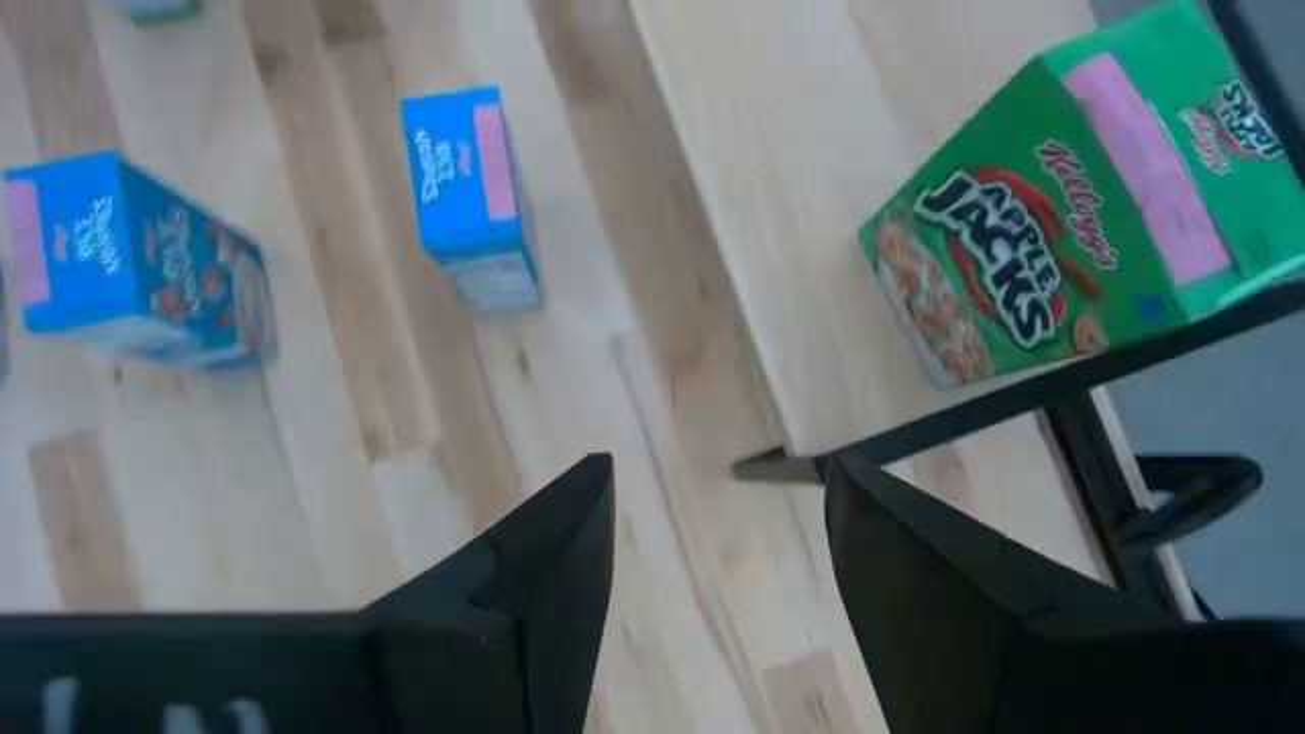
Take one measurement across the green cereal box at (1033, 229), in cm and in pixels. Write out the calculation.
Physical span ≈ 12.3 cm
Edges: (891, 301), (1261, 116)
Span in the image = √((1261 − 891)² + (301 − 116)²) = 414 px
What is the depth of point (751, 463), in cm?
39.6
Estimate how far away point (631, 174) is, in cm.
42.2
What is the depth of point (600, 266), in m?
0.41
